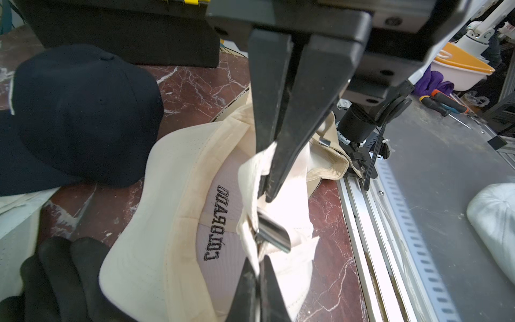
* **offset from gripper axis to the strap near (251,178):** left: 3 mm, then up: 42 mm
